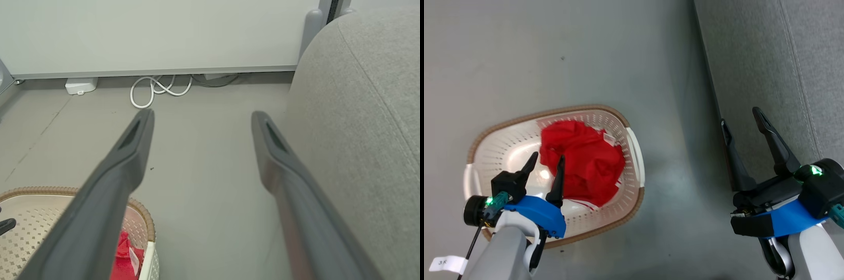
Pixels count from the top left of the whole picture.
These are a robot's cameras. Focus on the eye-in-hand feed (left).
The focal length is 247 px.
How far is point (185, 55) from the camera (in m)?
0.704
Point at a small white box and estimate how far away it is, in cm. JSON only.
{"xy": [82, 86], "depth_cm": 80.8}
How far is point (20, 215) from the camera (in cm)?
39.5
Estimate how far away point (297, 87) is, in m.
0.400
